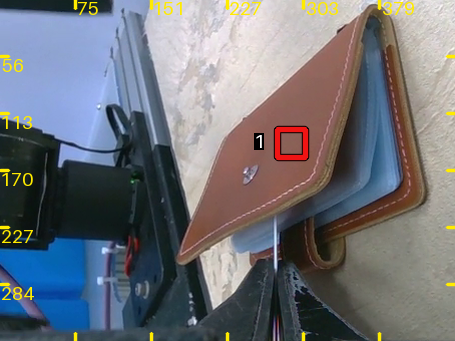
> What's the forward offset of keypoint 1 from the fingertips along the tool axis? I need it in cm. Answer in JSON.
{"estimate_cm": 2.6}
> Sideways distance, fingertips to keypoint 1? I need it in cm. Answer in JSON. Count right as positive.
{"right_cm": 0.5}
